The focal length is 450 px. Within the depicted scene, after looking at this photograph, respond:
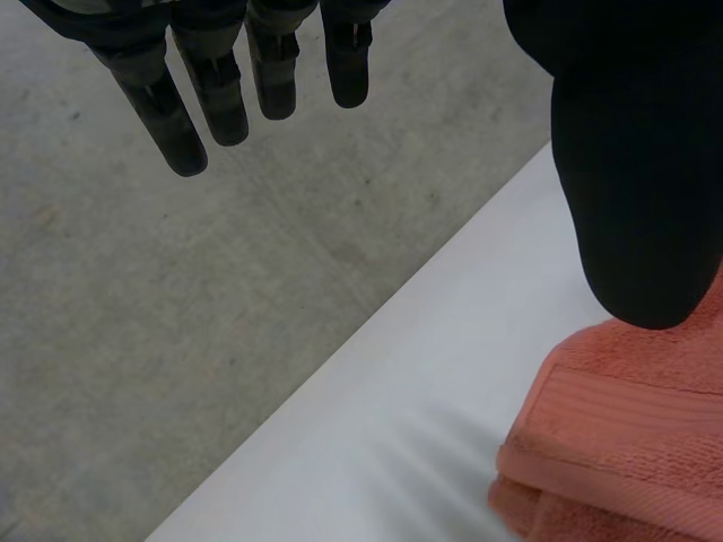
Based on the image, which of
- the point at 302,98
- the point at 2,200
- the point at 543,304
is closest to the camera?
the point at 543,304

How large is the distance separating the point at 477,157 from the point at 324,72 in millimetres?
301

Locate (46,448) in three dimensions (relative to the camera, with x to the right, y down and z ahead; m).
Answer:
(-0.412, 0.228, 0.574)

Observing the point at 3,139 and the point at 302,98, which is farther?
the point at 302,98

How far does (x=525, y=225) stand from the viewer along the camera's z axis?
0.568m

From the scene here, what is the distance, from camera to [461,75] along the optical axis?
781mm

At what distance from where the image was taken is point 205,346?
0.639 metres

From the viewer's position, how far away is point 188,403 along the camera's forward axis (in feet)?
2.068

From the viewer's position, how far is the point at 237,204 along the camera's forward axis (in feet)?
2.149

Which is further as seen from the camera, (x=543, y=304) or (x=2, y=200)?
(x=2, y=200)

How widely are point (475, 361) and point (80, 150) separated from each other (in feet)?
1.870

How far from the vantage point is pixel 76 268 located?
58.5 centimetres

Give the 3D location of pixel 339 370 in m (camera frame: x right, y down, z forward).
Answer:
(-0.032, 0.133, 0.613)

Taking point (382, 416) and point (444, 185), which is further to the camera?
point (444, 185)

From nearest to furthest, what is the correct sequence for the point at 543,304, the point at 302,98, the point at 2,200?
the point at 543,304
the point at 2,200
the point at 302,98

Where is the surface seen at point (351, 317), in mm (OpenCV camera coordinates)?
(-17, 69, 711)

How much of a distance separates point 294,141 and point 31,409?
51.2 centimetres

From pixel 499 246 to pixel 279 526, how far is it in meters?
0.402

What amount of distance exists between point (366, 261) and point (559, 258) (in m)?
0.342

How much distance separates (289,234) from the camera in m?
0.680

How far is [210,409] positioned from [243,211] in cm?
29.3

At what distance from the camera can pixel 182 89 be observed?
0.628 meters

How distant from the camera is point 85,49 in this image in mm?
592
